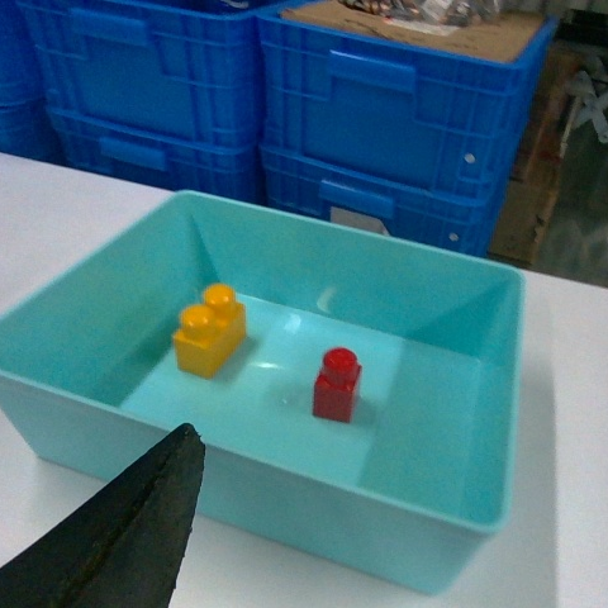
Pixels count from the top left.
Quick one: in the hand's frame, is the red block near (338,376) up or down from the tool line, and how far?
15.8 cm down
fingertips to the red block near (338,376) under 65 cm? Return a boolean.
true
